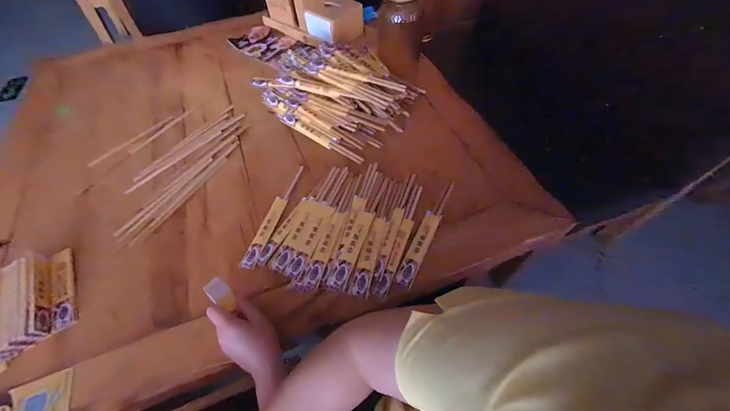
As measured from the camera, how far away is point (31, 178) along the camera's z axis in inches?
26.04

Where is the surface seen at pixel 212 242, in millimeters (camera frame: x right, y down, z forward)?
(-289, 71, 585)

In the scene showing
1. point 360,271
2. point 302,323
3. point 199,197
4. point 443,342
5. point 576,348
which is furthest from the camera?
point 199,197

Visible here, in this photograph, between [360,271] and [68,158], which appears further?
[68,158]

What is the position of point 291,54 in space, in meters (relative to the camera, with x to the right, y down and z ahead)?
(-0.209, -0.427, 0.872)

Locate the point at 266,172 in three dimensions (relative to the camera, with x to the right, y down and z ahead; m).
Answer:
(-0.216, -0.072, 0.675)

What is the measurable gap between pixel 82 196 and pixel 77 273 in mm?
185

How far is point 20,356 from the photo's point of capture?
481 millimetres

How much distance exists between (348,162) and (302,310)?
32.5 cm

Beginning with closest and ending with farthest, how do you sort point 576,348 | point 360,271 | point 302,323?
point 576,348
point 302,323
point 360,271

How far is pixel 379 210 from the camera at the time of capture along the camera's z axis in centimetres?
59.0

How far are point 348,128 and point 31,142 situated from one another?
0.718m

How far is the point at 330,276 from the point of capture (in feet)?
1.680

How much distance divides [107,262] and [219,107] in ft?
1.488

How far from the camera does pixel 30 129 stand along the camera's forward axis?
0.727 metres

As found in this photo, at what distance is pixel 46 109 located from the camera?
778 millimetres

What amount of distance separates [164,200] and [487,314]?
66.6 centimetres

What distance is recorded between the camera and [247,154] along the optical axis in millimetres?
713

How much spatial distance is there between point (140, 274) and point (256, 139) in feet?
1.207

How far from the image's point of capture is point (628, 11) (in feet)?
1.019

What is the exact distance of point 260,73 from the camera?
891mm

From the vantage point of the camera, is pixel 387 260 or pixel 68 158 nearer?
pixel 387 260

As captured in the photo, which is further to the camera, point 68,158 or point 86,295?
point 68,158
